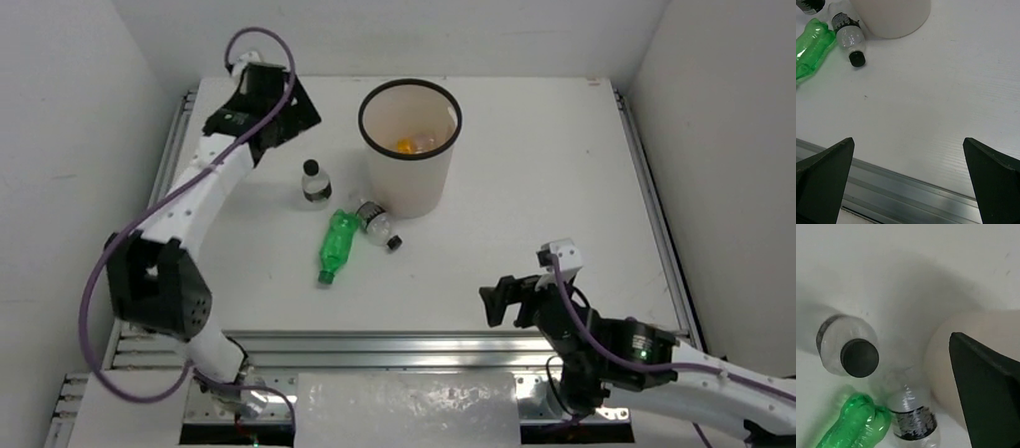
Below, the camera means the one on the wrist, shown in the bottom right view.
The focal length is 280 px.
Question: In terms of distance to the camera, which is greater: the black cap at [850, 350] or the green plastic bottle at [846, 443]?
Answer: The green plastic bottle.

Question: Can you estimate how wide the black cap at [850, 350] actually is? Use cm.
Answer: 3.2 centimetres.

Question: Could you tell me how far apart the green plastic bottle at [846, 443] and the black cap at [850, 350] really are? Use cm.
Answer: 15.0 centimetres.

